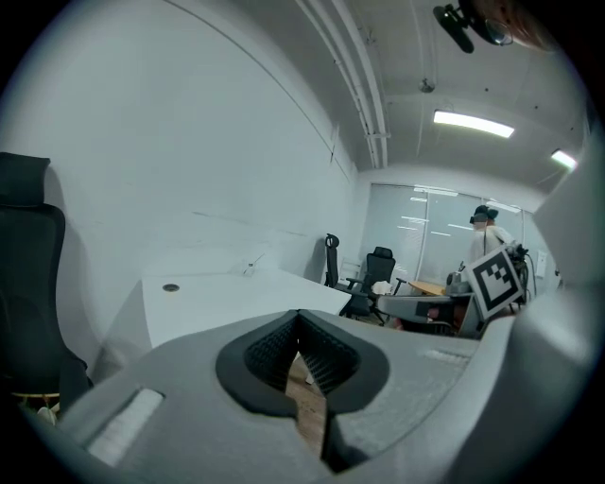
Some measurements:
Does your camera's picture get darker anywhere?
Yes, at the corners.
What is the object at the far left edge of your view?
It is a black office chair.
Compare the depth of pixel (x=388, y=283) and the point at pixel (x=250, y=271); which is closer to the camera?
The point at pixel (x=250, y=271).
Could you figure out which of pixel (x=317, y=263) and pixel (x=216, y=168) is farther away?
I'd go with pixel (x=317, y=263).
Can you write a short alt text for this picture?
A fisheye view past a gripper's dark ribbed fingers shows an office with white walls, a white desk and a person in the background.
